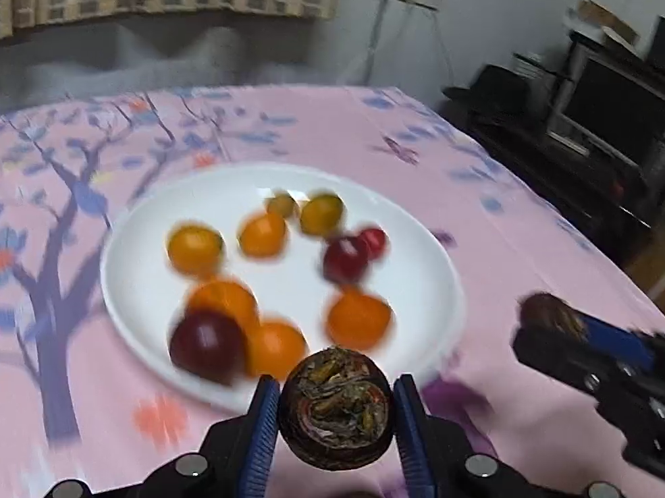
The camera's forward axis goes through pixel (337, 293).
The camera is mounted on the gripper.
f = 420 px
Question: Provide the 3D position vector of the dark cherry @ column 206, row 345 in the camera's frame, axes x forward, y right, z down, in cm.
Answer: (18.6, -5.9, 2.8)

